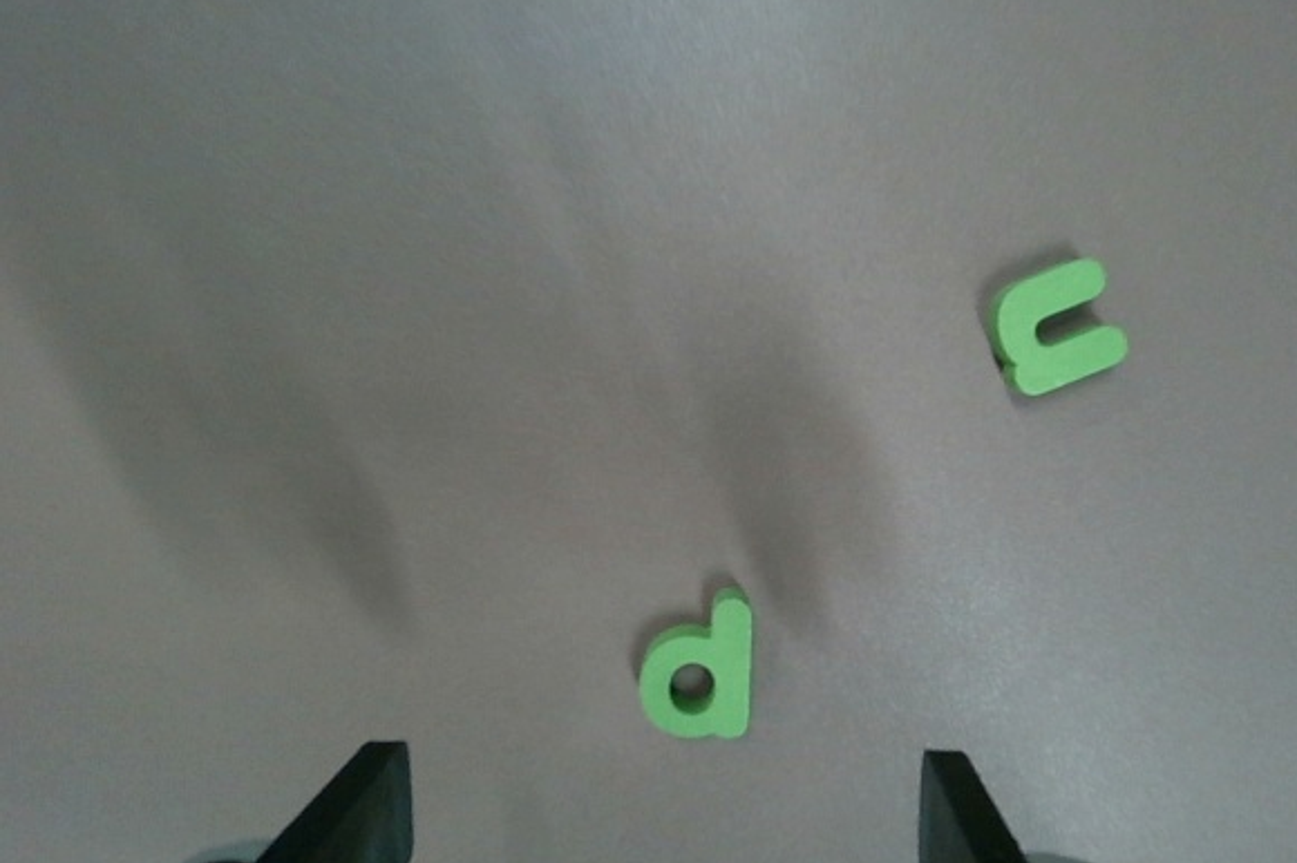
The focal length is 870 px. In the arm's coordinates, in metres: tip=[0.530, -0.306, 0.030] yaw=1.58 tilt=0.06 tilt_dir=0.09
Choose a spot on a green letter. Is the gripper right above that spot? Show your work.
Green letter: pixel (718, 649)
Where the gripper would land: (676, 712)
Error right in the image ≈ 0.009 m
Error up in the image ≈ 0.016 m
Image right, in the arm's axes = (cos(yaw), sin(yaw)) = (cos(1.58), sin(1.58)) = (-0.009, 1.000)
Image up, in the arm's axes = (-sin(yaw), cos(yaw)) = (-1.000, -0.009)
Move = error right × image right + error up × image up = 0.009 × (-0.009, 1.000) + 0.016 × (-1.000, -0.009) = (-0.016, 0.009) m
Goal = tip + move = (0.530, -0.306) + (-0.016, 0.009) = (0.514, -0.297) m
Distance to move = √((-0.016)² + 0.009²) = 0.018 m
Lined up (within 0.02 m)? 0.018 < 0.02, so yes
